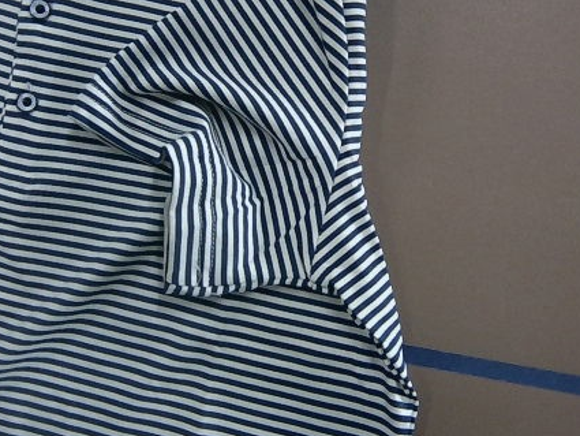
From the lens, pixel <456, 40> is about 328 mm away.
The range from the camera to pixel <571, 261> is 329 mm.
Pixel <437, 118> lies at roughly 330 mm from the camera.
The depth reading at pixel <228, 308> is 332 mm.
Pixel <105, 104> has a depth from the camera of 323 mm.
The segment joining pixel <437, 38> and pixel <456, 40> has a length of 10 mm.
